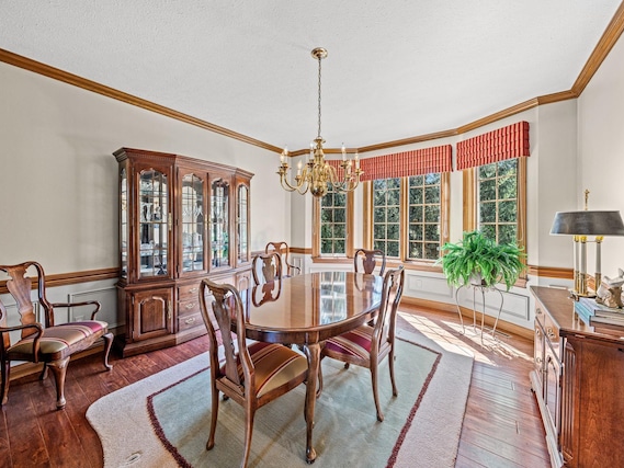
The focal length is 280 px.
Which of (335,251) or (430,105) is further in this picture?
(335,251)

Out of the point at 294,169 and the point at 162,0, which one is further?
the point at 294,169

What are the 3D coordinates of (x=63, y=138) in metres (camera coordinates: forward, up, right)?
(2.81, 0.93, -2.42)

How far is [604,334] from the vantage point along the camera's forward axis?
49.0 inches

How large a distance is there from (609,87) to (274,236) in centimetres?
452

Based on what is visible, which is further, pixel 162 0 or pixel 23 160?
pixel 23 160

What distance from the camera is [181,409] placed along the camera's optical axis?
2.09 m

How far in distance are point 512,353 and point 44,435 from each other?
3963 mm

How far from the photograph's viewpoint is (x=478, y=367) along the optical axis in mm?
2573

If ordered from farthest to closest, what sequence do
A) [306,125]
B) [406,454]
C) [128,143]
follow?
[306,125], [128,143], [406,454]

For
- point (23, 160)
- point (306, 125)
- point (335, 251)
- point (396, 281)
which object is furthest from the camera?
point (335, 251)

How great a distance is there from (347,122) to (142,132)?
2.56 m

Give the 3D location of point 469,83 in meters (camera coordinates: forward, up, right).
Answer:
(2.74, 1.52, 1.60)

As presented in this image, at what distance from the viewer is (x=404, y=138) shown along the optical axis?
4509mm

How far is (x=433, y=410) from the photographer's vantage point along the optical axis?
6.58 feet

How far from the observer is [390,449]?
1.66m

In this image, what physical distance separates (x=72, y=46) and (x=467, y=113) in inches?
162

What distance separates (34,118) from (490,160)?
492 centimetres

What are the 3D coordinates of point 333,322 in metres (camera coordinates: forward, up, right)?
(1.71, -0.55, 0.14)

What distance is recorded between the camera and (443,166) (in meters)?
4.12

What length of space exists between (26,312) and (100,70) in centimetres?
227

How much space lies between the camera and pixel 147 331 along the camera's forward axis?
3035 millimetres

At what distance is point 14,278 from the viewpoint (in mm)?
2383
